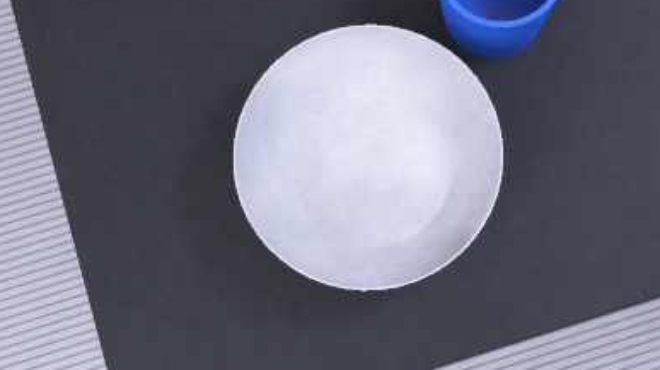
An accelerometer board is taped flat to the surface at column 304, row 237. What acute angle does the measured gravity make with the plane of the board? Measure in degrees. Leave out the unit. 40
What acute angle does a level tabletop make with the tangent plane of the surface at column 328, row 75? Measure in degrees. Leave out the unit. 52
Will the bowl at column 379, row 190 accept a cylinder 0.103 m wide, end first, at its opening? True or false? True
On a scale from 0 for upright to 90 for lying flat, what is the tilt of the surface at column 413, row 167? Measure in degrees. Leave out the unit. 90
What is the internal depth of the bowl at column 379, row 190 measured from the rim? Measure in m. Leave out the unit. 0.056
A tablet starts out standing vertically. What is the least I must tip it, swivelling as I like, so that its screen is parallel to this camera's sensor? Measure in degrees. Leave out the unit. 79
